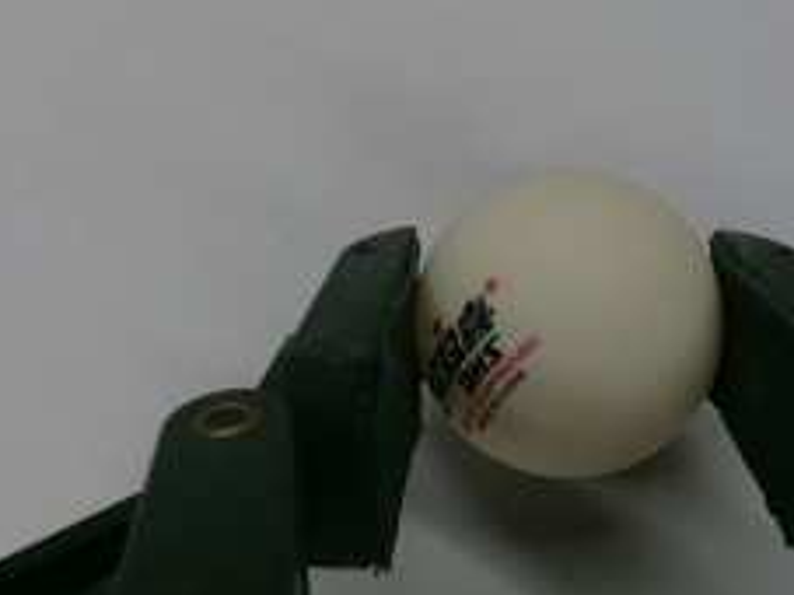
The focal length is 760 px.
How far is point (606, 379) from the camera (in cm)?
7.1
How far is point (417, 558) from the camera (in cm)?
10.5
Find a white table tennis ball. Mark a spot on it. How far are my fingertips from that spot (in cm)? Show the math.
Where the fingertips would meet: pixel (562, 288), depth ~ 11.2 cm
White table tennis ball: pixel (568, 292), depth ~ 7.1 cm
Ahead = object depth - fingertip depth = 7.1 - 11.2 = -4.1 cm
Right of the fingertips ~ -0.3 cm
Down from the fingertips ~ -0.2 cm
Distance = sqrt(ahead**2 + right**2 + down**2) = sqrt((-4.1)**2 + (-0.3)**2 + (-0.2)**2) = 4.1 cm
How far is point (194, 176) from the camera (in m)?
0.129
